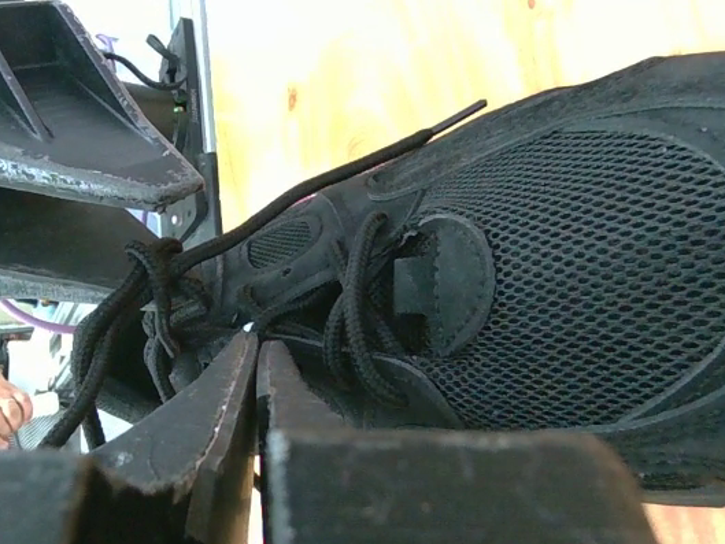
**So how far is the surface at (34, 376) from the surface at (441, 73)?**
103.4 centimeters

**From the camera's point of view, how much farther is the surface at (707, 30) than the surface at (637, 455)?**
5.7 centimeters

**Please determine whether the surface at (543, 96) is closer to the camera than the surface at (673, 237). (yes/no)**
No

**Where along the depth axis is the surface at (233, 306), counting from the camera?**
15.9 centimeters

